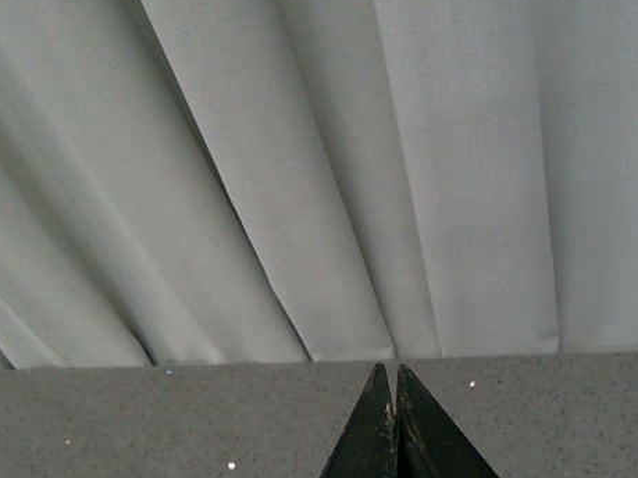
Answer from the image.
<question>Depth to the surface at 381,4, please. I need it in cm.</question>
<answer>Approx. 28.0 centimetres</answer>
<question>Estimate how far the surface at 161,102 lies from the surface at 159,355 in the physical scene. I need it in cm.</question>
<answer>Approx. 32.6 centimetres</answer>
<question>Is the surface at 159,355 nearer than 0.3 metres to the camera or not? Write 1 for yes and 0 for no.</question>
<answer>0</answer>
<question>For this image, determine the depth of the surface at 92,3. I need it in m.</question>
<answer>Approx. 0.328 metres</answer>
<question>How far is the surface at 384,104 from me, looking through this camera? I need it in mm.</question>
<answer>Approx. 348 millimetres</answer>
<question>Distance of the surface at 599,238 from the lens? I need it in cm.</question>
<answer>Approx. 39.6 centimetres</answer>
